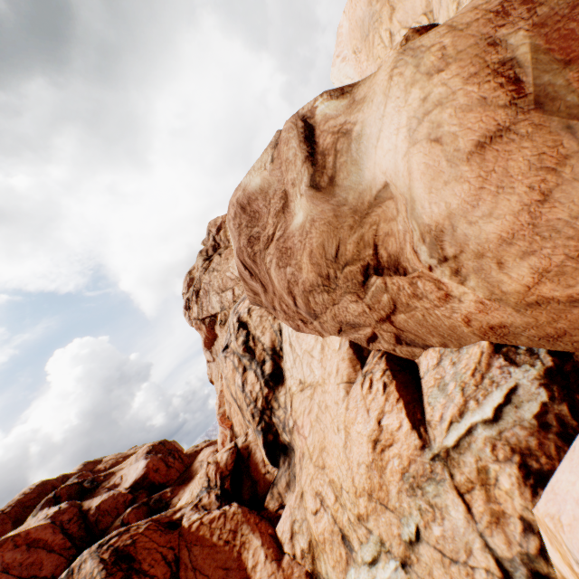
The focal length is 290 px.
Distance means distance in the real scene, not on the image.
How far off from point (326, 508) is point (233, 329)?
33.5 ft

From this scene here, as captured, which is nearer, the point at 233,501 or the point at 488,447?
the point at 488,447

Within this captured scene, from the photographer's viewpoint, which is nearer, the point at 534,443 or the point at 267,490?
the point at 534,443

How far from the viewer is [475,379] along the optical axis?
6324 millimetres

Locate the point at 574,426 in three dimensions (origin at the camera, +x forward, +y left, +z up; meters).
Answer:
(5.17, -5.10, -2.45)

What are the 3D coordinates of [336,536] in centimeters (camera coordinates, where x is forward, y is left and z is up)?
(813, -131, -693)

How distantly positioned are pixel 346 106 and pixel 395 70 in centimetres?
219

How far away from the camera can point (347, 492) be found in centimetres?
804

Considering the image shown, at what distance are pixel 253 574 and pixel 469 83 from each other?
13.7 metres

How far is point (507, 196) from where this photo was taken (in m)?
4.86

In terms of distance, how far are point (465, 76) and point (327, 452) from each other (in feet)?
33.6

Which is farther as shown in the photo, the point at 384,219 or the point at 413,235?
the point at 384,219

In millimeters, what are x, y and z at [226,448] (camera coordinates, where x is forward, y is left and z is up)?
(14461, 3141, -7931)

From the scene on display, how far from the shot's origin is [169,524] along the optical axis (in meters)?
11.5

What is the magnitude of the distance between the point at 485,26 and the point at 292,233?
6.87 meters

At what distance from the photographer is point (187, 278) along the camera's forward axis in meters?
39.0

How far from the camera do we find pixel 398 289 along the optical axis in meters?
7.29

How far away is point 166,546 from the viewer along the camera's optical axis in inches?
407

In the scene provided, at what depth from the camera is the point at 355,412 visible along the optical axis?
8.50 meters

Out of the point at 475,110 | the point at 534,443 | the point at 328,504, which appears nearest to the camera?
the point at 475,110

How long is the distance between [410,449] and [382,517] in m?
1.91

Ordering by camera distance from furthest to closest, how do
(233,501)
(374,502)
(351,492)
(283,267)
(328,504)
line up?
(233,501)
(283,267)
(328,504)
(351,492)
(374,502)

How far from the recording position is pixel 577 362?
557 centimetres
